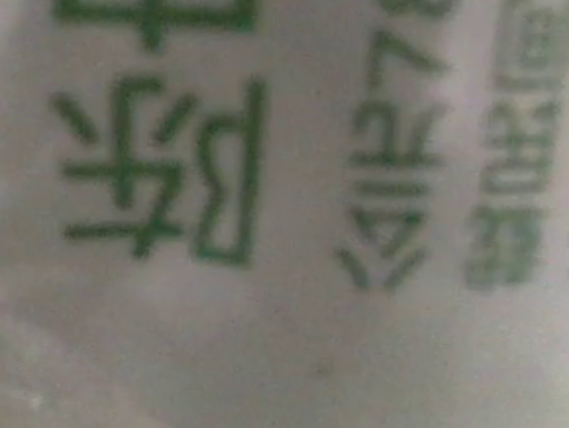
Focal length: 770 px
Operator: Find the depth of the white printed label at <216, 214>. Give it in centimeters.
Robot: 5.7
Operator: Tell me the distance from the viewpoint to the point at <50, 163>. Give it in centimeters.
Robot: 5.6
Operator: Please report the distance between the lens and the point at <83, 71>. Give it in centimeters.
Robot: 5.4
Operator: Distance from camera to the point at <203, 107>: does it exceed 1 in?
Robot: yes
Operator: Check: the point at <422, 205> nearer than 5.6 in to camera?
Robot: yes
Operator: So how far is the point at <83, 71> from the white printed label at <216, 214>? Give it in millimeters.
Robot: 14
